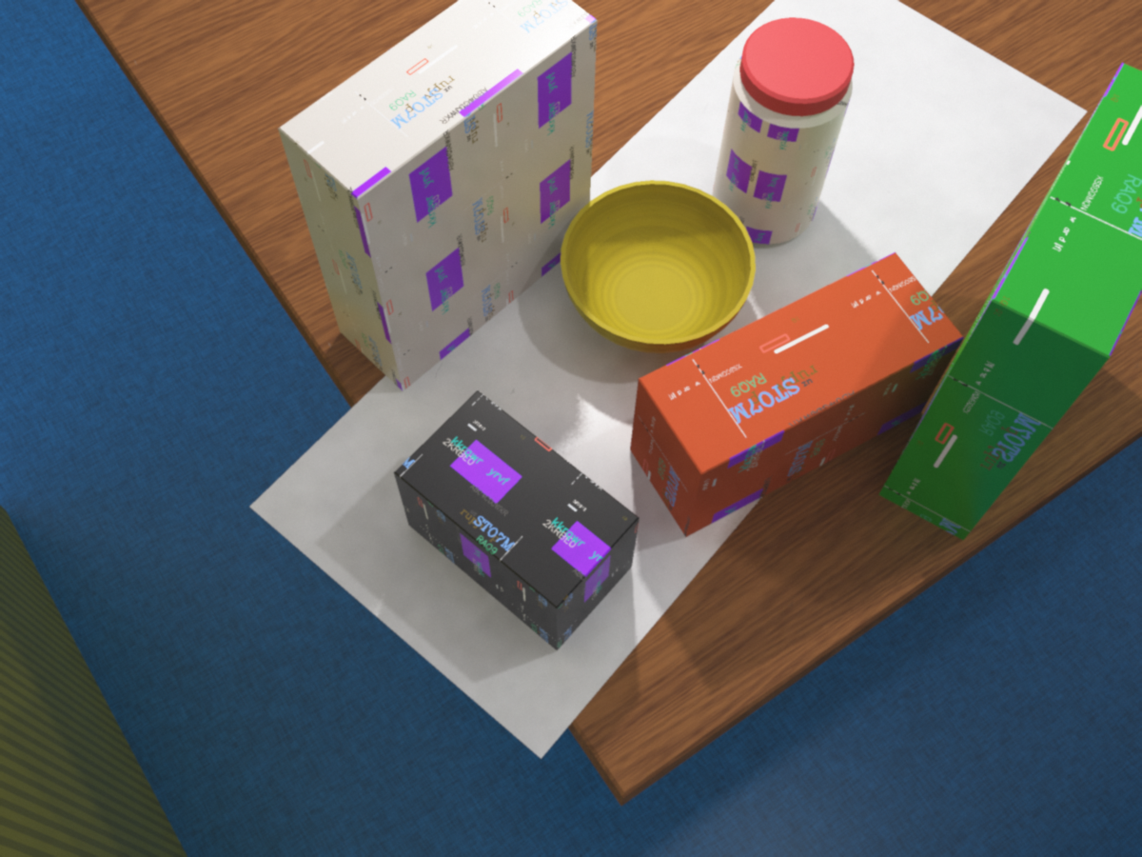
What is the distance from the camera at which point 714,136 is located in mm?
884

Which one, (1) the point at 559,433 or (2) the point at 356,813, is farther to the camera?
(2) the point at 356,813

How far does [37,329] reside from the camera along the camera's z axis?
186.9 cm

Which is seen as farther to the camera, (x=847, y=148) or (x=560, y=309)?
(x=847, y=148)

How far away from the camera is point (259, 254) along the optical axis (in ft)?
2.75

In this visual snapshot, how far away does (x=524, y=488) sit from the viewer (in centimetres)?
67.9

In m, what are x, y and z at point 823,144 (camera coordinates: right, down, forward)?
(0.151, -0.170, 0.754)

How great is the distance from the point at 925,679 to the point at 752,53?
1.13 metres

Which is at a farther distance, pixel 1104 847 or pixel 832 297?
pixel 1104 847

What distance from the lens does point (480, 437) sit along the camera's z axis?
692mm

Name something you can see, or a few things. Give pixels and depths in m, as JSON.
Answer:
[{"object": "box", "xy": [447, 174], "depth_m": 0.659}]

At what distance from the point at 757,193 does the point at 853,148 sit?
129 millimetres

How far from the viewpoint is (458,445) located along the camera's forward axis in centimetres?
69.0

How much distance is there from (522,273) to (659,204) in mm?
101

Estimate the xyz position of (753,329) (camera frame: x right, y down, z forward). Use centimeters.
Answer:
(10.2, -5.5, 70.7)

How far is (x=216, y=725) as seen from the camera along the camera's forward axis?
161.4 centimetres

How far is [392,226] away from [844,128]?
386 millimetres

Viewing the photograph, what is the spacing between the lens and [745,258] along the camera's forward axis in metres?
0.79
